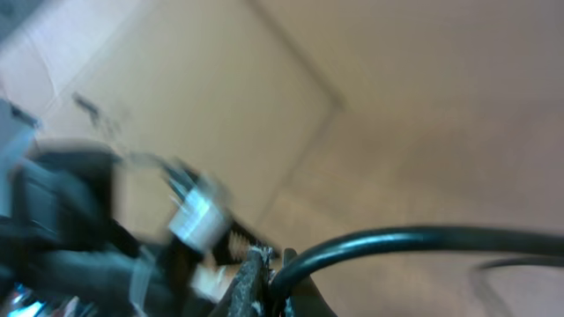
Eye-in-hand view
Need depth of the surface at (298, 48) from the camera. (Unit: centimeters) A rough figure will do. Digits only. 87
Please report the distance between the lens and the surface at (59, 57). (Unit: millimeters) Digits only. 730
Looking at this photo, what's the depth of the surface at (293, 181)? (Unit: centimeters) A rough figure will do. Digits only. 103
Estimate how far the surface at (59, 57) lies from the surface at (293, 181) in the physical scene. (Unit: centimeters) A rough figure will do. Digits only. 77
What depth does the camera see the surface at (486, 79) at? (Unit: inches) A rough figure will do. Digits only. 22
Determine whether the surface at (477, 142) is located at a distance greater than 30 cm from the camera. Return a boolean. true
